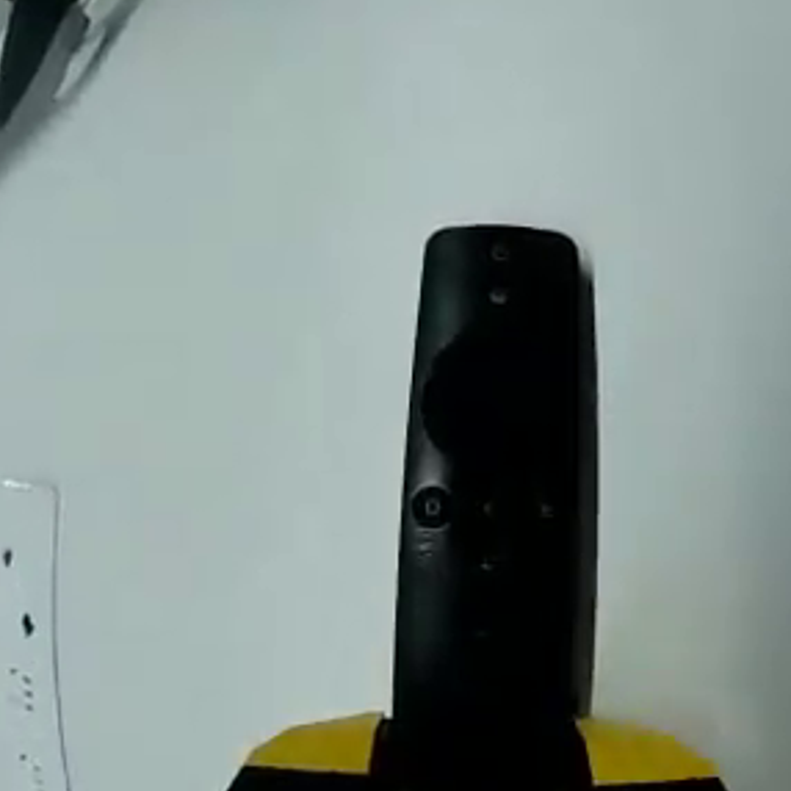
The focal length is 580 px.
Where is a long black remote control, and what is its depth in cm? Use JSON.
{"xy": [493, 535], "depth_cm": 11.7}
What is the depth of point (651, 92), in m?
0.150
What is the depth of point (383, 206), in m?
0.168
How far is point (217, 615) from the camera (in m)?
0.159
